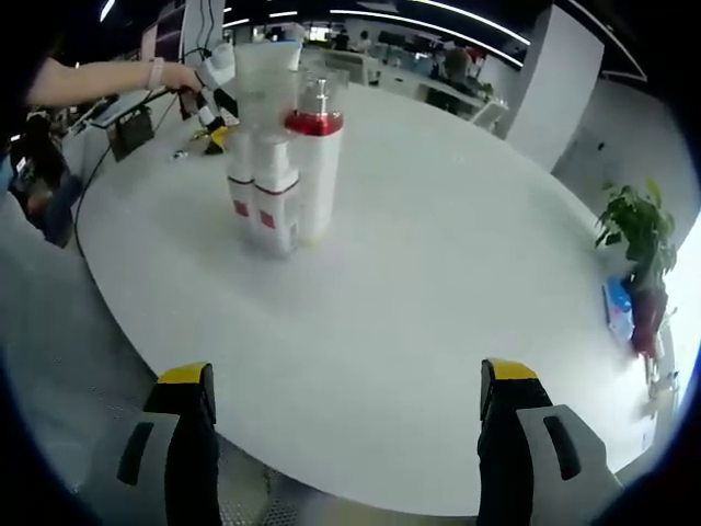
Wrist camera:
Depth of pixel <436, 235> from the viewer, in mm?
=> 275 millimeters
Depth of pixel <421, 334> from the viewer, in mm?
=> 193 millimeters
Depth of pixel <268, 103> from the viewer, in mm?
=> 138 millimeters
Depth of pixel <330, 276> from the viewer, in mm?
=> 216 millimeters
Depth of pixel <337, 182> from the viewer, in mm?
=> 309 millimeters
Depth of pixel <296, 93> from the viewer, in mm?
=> 132 millimeters
